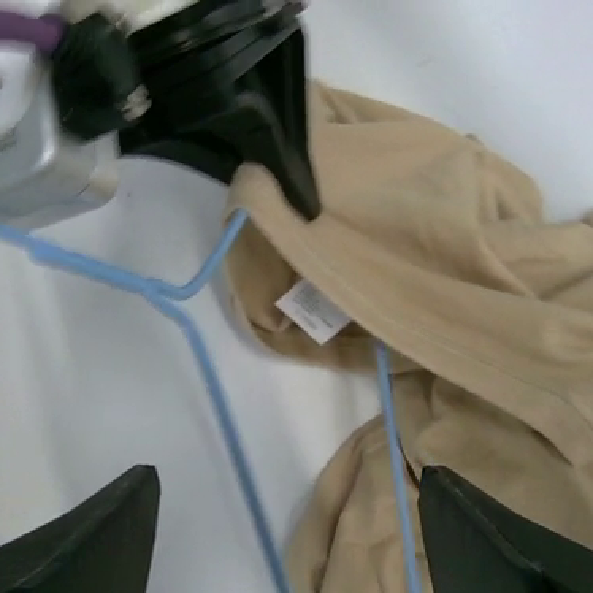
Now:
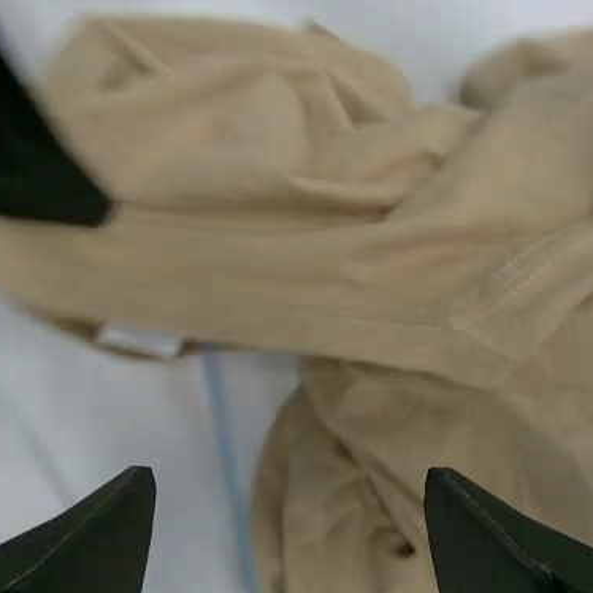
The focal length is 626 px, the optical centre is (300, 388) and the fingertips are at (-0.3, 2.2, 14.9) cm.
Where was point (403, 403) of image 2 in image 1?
[478, 448]
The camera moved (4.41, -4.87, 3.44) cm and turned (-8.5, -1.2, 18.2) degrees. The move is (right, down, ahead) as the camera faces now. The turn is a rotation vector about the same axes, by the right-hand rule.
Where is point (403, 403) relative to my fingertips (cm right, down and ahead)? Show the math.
Same point in image 1: (478, 448)
Lens distortion: small
Corrected for the turn = (478, 448) rotated by (8.5, 1.2, -18.2) degrees = (488, 295)
Parallax in y = 295 − 403 = -108 px
Pixels from centre = 295 − 388 = -93 px
Depth = (focal length × move down − pixels from centre × move ahead) / parallax = (626 × (-4.87) − (-93) × 3.44) / (-108) = (-3048.62 − (-319.92)) / (-108) = -2728.7 / (-108) = 25.3 cm
Right of the camera = (x − centre x) × depth / focal length = (403 − 300) × 25.3 / 626 = 4.2 cm
Down from the camera = (y − centre y) × depth / focal length = (403 − 388) × 25.3 / 626 = 0.6 cm
Offset = (right, down, depth) − fingertips = (4.2, 0.6, 25.3) − (-0.3, 2.2, 14.9) = (4.5, -1.6, 10.4) cm
Would the fingertips close on that exact spot? no
